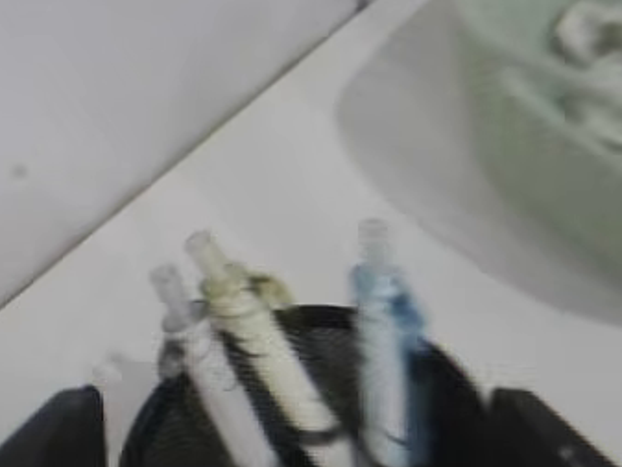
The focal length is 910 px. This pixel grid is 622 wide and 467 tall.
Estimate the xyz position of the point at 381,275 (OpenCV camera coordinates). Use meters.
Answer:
(0.014, 0.008, 0.180)

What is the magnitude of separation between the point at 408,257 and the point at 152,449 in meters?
0.146

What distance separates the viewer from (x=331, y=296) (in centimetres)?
31.3

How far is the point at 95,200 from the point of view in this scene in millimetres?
329

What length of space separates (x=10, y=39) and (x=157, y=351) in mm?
114

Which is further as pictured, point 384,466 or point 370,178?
point 370,178

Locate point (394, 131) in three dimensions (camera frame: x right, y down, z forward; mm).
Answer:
(32, -39, 346)

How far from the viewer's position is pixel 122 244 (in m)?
0.331

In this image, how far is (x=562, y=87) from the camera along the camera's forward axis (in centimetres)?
24.0

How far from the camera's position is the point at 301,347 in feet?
0.671

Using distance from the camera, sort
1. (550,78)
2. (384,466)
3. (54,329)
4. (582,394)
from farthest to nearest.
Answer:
(54,329) > (582,394) > (550,78) > (384,466)

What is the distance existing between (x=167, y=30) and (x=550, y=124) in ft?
0.431

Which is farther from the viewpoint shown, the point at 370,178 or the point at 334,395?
the point at 370,178

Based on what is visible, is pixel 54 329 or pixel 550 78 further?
pixel 54 329

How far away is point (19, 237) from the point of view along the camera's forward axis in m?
0.311

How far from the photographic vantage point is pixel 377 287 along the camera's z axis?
0.180 m

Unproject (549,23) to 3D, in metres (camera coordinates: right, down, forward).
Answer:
(0.087, -0.077, 0.335)

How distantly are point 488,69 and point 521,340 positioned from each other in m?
0.093

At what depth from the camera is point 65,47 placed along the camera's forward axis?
27.3 cm

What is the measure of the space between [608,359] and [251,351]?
146 mm

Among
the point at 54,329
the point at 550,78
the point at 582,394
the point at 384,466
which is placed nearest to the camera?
the point at 384,466

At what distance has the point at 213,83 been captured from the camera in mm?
339

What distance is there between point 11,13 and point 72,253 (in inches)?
4.12
